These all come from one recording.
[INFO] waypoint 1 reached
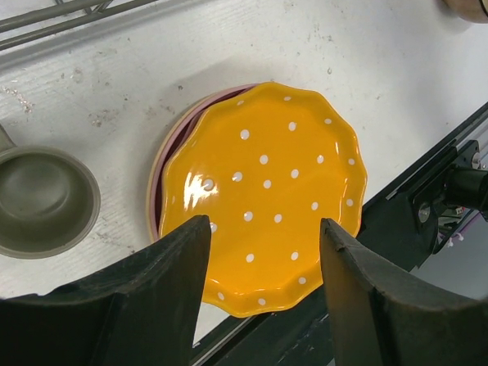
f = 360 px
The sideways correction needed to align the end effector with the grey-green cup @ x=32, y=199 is 162 mm left.
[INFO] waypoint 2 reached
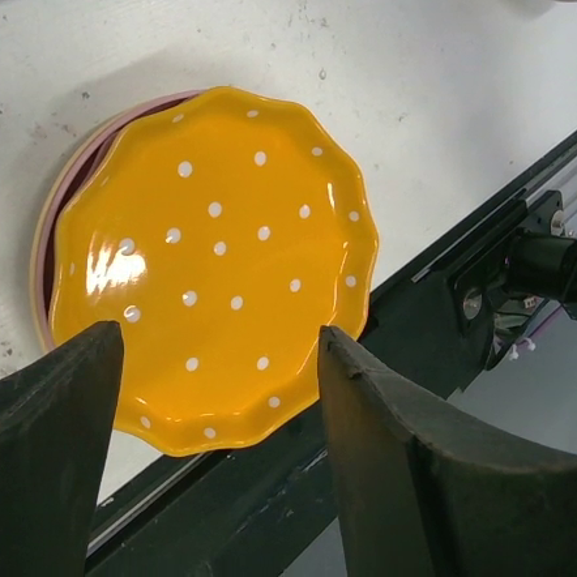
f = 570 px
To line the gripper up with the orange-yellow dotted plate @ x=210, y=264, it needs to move 11 mm left.
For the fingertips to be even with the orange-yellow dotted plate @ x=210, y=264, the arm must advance 115 mm.
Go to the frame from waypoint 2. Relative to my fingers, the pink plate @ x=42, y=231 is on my left.
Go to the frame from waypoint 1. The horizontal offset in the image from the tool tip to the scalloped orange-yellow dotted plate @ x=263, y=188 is 7 mm left.
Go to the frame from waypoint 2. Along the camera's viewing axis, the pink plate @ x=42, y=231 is 267 mm out.
